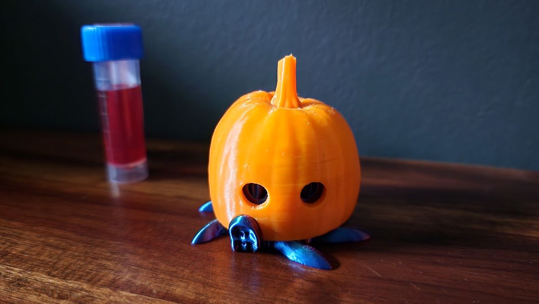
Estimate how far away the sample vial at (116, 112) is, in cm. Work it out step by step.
Opposite edges: (110, 24), (122, 182)
Real span: about 9.3 cm
Span in pixels = sqrt((122 - 110)^2 + (182 - 24)^2) = 158 px
Focal length: about 520 px
Depth = focal length * real span / span in pixels = 520 * 9.3 / 158 = 30.6 cm
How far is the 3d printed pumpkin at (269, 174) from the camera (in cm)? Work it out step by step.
Opposite edges: (290, 54), (290, 261)
Real span: about 9.1 cm
Span in pixels = 261 - 54 = 207 px
Depth = focal length * real span / span in pixels = 520 * 9.1 / 207 = 22.9 cm
